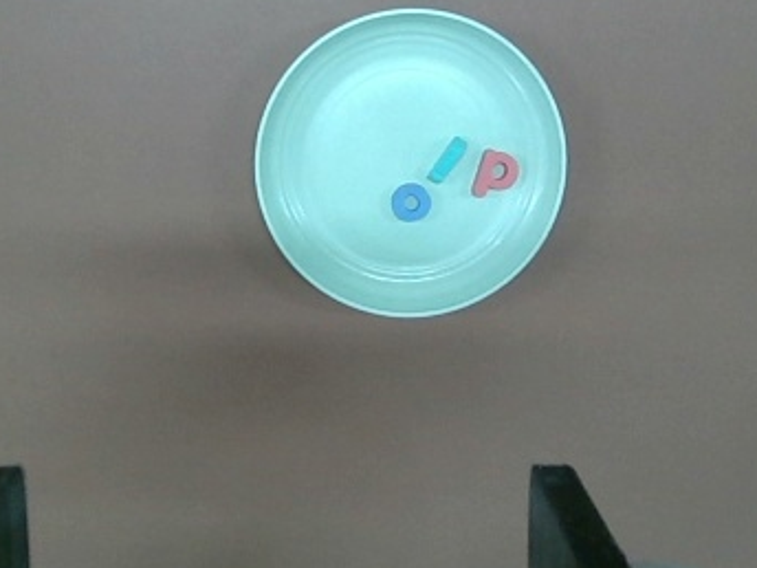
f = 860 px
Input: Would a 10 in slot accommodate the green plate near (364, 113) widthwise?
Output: Yep
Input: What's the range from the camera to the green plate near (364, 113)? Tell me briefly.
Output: Close to 21.8 in.
